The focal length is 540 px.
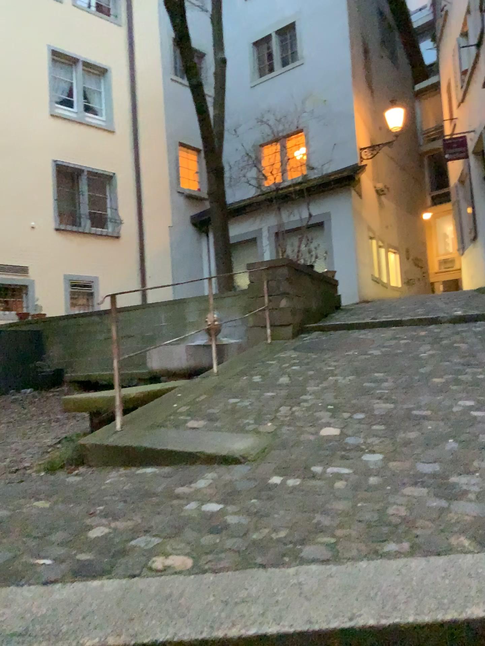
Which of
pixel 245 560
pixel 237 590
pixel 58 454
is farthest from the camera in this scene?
pixel 58 454

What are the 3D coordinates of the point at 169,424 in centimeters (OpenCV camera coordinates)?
(-43, 64, 316)

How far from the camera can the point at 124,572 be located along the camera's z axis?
1.59 m

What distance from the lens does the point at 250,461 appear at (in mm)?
2504

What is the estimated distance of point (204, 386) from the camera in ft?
13.0

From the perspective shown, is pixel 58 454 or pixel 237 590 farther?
pixel 58 454

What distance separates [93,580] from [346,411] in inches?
72.3

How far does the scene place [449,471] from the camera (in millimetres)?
2150

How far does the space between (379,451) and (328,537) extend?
80 centimetres

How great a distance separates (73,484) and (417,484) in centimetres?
152

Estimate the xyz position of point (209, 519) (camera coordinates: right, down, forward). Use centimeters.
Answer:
(-11, 74, 193)

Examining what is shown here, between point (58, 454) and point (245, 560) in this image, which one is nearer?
point (245, 560)

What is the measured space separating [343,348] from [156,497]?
2.74 m

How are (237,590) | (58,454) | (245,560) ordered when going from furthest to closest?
1. (58,454)
2. (245,560)
3. (237,590)

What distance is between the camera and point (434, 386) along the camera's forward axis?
3.31 m

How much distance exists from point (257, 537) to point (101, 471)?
45.1 inches

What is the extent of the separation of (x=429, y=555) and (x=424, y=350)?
9.12ft

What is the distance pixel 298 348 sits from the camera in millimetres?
4836

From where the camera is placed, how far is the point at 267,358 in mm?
4609

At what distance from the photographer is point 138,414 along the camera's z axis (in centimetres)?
346

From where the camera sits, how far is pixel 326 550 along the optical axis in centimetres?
165

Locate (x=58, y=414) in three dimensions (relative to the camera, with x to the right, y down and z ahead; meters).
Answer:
(-1.60, 0.86, 4.67)
